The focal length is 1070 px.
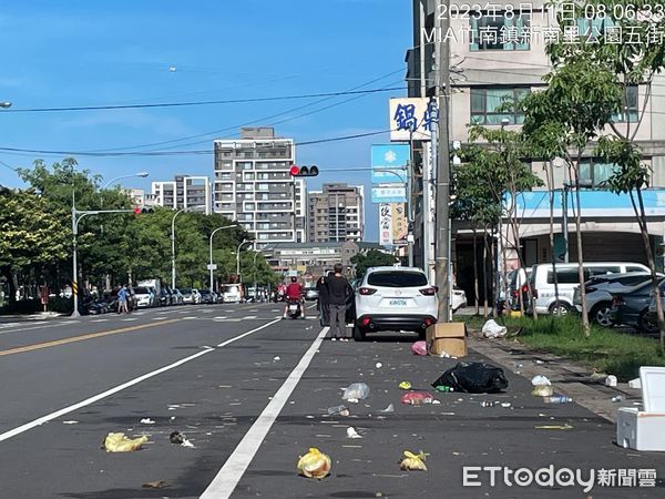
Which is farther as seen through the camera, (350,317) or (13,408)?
(350,317)

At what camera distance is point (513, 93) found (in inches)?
2084

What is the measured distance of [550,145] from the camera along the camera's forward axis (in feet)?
68.6

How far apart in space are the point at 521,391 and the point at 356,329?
39.1ft

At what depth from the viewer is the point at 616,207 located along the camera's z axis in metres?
49.0

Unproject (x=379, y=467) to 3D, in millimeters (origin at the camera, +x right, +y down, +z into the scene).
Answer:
(393, 1817, 8898)

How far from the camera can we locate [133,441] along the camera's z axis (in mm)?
9922

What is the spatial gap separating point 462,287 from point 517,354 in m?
38.4

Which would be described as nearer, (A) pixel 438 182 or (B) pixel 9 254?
(A) pixel 438 182

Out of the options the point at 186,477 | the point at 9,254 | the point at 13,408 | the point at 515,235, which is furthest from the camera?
the point at 9,254

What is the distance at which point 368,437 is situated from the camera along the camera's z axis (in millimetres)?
10516

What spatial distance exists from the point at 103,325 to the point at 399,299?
16155 millimetres

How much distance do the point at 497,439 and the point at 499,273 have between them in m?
30.6

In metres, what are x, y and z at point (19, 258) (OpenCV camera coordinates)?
(-18.56, 0.56, 63.22)

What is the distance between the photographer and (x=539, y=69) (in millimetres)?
53375

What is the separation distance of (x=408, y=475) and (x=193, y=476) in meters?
1.72

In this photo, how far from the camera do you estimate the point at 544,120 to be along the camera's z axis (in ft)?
66.3

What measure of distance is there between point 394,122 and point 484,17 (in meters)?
8.76

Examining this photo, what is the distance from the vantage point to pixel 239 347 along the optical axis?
2400 cm

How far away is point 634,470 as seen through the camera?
8.71 metres

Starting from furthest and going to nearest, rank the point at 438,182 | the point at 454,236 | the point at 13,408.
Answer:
the point at 454,236
the point at 438,182
the point at 13,408

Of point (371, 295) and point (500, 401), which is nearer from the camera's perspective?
point (500, 401)

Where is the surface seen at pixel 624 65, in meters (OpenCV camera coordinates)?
(4.26, -2.67, 15.54)
